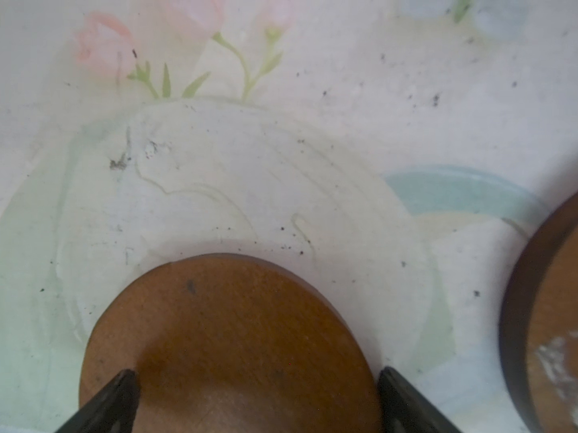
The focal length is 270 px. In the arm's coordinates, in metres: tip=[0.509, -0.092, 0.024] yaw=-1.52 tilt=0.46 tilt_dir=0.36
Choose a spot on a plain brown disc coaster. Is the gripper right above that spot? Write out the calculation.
Plain brown disc coaster: pixel (229, 316)
Where the gripper would land: (256, 388)
Offset right in the picture ≈ -0.007 m
Offset up in the picture ≈ 0.025 m
Picture right, in the arm's axes = (cos(yaw), sin(yaw)) = (cos(-1.52), sin(-1.52)) = (0.051, -0.999)
Picture up, in the arm's axes = (-sin(yaw), cos(yaw)) = (0.999, 0.051)
Move = offset right × picture right + offset up × picture up = -0.007 × (0.051, -0.999) + 0.025 × (0.999, 0.051) = (0.025, 0.008) m
New position = tip + move = (0.509, -0.092) + (0.025, 0.008) = (0.534, -0.084) m
Length of the move = √(0.025² + 0.008²) = 0.026 m
Lined up (within 0.02 m)? 0.026 ≥ 0.02, so no
